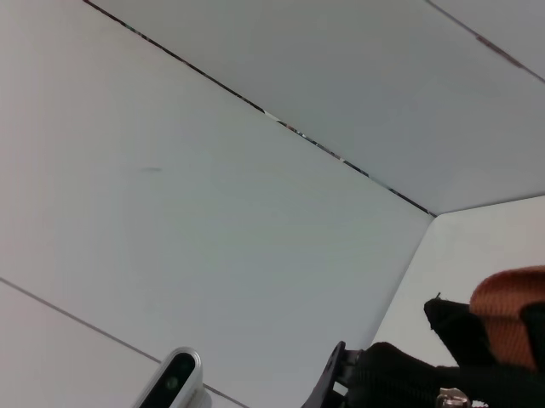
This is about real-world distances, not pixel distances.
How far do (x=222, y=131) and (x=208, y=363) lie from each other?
1.133 ft

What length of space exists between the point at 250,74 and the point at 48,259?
0.380 meters

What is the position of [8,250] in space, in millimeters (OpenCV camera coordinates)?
(-370, 62, 713)

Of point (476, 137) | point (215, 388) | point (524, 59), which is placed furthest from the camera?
point (215, 388)

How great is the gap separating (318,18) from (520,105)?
21.0 cm

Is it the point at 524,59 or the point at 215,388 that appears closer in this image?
the point at 524,59

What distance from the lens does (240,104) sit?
0.792 m

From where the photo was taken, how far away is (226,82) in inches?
30.45

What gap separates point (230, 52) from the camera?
2.224ft

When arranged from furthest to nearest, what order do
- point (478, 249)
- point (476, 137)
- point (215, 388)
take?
1. point (215, 388)
2. point (478, 249)
3. point (476, 137)

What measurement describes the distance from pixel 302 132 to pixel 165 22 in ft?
0.827

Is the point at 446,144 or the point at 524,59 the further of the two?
the point at 446,144

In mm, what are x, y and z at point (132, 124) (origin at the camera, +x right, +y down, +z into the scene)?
(-214, -119, 760)

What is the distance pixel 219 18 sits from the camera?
0.613m

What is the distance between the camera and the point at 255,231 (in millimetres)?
783

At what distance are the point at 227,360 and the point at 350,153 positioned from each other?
35.8cm

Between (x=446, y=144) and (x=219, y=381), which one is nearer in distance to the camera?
(x=446, y=144)

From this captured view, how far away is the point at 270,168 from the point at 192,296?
22.5 centimetres

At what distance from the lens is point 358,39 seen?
512mm

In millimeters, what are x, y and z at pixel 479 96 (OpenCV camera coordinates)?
(192, -105, 498)

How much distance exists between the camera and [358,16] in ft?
1.578

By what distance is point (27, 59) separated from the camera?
29.09 inches

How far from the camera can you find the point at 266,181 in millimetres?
793
